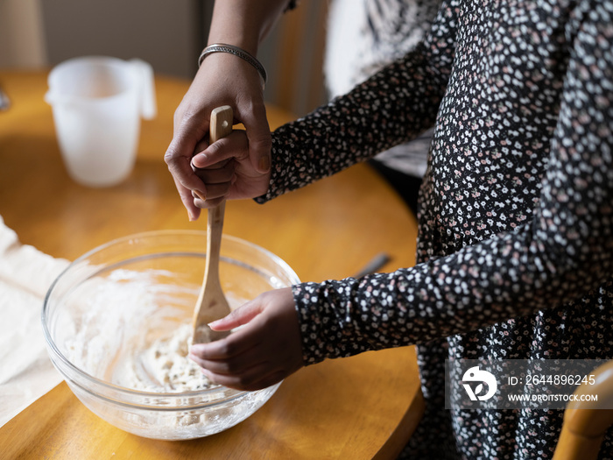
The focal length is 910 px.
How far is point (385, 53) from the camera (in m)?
1.130
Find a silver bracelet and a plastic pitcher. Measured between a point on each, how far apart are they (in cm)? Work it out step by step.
Silver bracelet: at (236, 53), depth ≈ 83.9 cm
Plastic pitcher: at (100, 115), depth ≈ 106.3 cm
Difference across the image ≈ 17.9 cm
Depth difference = 106.3 − 83.9 = 22.4 cm
Distance = √(difference across the image² + depth difference²) = √(17.9² + 22.4²) = 28.7 cm
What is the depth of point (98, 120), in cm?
106.7
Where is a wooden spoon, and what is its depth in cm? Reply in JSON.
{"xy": [211, 272], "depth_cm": 85.3}
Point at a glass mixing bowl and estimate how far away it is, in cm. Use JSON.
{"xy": [144, 316], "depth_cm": 93.7}
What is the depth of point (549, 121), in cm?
73.4
